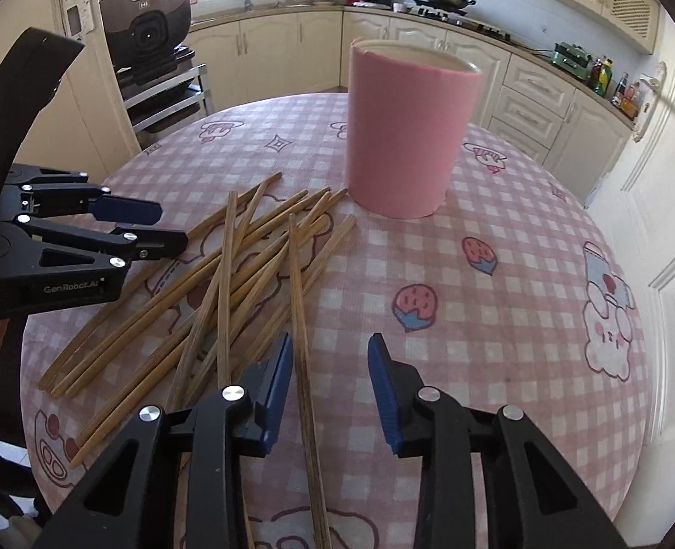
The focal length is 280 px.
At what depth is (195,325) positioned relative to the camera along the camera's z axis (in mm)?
134

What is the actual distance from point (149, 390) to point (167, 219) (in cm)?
12.9

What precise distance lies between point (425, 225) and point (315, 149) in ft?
0.405

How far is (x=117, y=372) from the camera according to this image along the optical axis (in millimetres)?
121

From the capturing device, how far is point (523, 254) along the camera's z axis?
183mm

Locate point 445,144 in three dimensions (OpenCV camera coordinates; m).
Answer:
(0.064, -0.076, 0.147)

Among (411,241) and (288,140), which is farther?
(288,140)

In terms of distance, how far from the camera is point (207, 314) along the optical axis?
13.7cm

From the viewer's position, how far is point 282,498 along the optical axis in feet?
0.318

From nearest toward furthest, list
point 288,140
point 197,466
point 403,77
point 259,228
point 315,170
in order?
1. point 197,466
2. point 403,77
3. point 259,228
4. point 315,170
5. point 288,140

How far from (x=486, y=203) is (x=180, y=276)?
23.7 cm

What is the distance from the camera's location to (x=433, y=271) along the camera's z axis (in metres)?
0.170

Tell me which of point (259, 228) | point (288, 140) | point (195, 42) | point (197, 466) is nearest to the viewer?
point (197, 466)

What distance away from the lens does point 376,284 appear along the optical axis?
16.3cm

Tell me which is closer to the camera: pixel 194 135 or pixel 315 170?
pixel 315 170

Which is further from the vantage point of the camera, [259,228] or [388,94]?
[259,228]

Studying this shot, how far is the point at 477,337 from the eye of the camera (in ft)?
0.478

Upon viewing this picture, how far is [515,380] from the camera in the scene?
13.0 centimetres

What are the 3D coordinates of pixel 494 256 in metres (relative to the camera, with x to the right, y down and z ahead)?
(0.111, -0.012, 0.180)

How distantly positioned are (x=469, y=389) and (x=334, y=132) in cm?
25.2

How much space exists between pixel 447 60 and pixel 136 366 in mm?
274

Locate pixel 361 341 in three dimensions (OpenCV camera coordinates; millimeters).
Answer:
(12, 35, 144)

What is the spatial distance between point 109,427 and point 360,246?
189 millimetres
